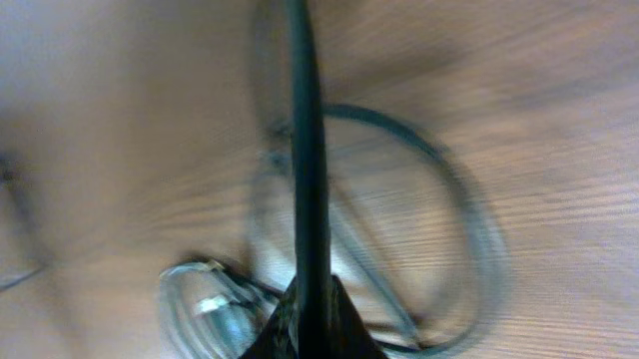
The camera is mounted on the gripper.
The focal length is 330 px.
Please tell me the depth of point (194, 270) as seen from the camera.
Measured from the camera, point (194, 270) is 27.4 centimeters away.
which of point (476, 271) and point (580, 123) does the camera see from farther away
Of the two, point (476, 271) and point (580, 123), the farther is point (476, 271).
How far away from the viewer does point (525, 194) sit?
The distance between the lens and point (525, 194) is 10.7 centimeters.
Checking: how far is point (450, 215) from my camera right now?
Measured from the camera, point (450, 215) is 12.4 centimeters away.
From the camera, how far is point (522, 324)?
The estimated depth of point (522, 324) from the camera is 12.0 centimeters.
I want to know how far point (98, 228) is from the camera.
Point (98, 228) lies at roughly 40.5 centimeters from the camera.
